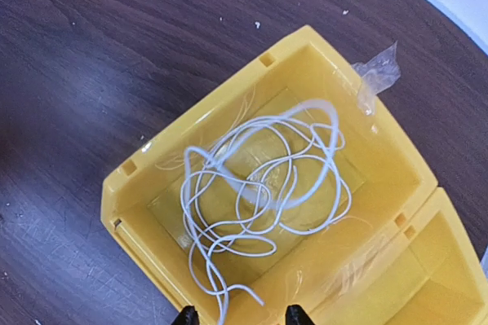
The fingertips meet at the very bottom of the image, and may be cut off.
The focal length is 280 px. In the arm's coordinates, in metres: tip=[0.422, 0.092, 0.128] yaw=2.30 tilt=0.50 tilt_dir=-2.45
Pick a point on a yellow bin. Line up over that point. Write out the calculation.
Yellow bin: pixel (390, 281)
Spot straight below the gripper: (239, 256)
Error right in the image ≈ 0.131 m
Error up in the image ≈ -0.034 m
Image right, in the arm's axes = (cos(yaw), sin(yaw)) = (cos(2.30), sin(2.30)) = (-0.666, 0.746)
Image up, in the arm's axes = (-sin(yaw), cos(yaw)) = (-0.746, -0.666)
Move = error right × image right + error up × image up = 0.131 × (-0.666, 0.746) + (-0.034) × (-0.746, -0.666) = (-0.062, 0.120) m
Goal = tip + move = (0.422, 0.092) + (-0.062, 0.120) = (0.360, 0.212) m
Length of the move = √((-0.062)² + 0.120²) = 0.135 m
Lined up to begin with (within 0.02 m)? 0.135 ≥ 0.02, so no
